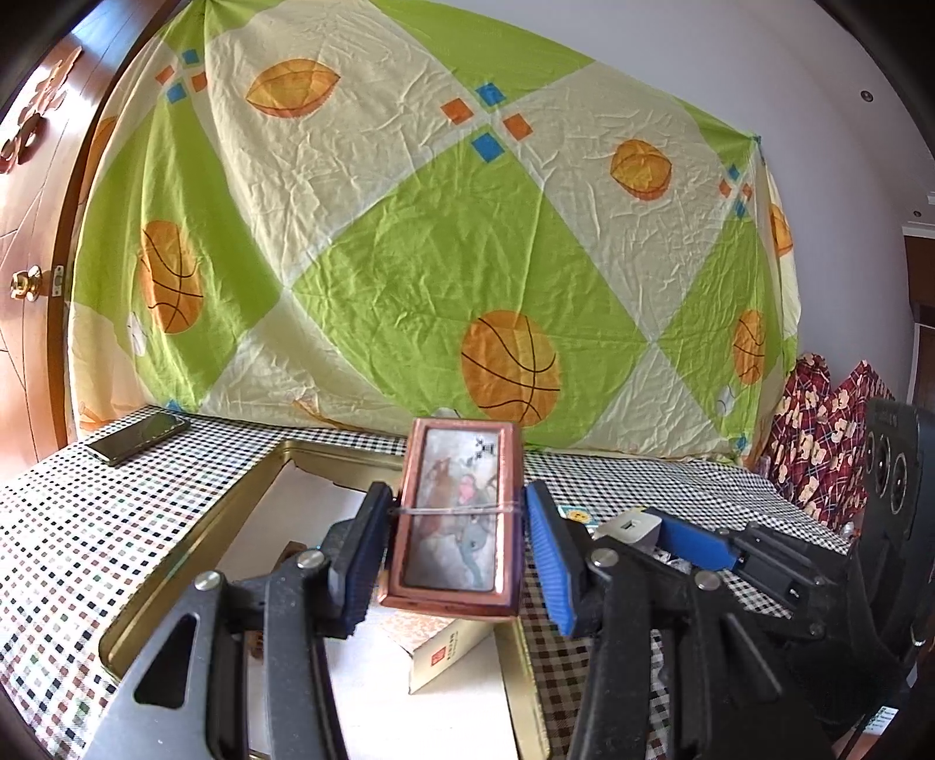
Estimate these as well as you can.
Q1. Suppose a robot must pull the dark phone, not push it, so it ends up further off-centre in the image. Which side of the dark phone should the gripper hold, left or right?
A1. Left.

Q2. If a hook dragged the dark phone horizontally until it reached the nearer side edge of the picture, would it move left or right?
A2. Left.

